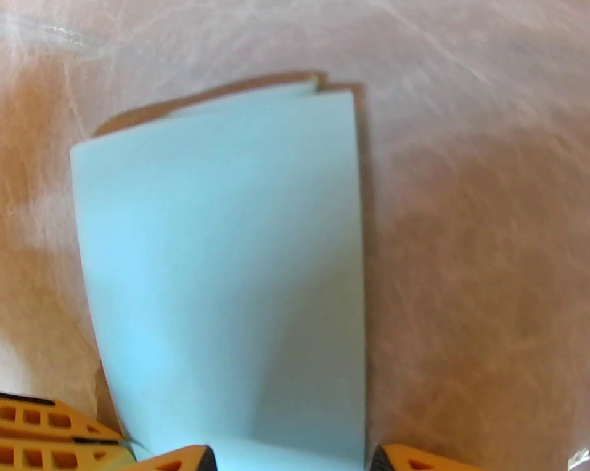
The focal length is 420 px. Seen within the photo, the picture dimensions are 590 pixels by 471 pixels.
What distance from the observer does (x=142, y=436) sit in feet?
0.413

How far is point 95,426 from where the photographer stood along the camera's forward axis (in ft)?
0.433

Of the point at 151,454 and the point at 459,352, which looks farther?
the point at 151,454

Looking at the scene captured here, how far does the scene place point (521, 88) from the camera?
0.072 metres

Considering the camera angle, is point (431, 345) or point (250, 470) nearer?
point (431, 345)

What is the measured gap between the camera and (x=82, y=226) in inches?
5.11

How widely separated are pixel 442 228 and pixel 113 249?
3.76 inches

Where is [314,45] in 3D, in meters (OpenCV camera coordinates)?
(0.005, -0.046, 0.093)

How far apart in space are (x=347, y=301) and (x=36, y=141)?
0.157 meters

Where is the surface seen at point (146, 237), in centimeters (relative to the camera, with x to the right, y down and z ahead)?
(-4.2, 0.1, 11.3)

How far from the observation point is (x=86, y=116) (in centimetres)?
13.7

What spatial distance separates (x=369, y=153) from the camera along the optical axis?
8.9 centimetres

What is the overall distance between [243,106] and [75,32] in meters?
0.109

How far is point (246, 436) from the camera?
0.344 ft

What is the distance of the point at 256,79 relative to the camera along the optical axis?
0.101 m

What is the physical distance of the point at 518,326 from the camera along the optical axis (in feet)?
0.246

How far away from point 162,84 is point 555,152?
0.358 ft

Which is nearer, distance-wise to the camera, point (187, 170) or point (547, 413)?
point (547, 413)

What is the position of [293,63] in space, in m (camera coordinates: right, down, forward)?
(0.000, -0.043, 0.096)

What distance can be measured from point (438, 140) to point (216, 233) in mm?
57
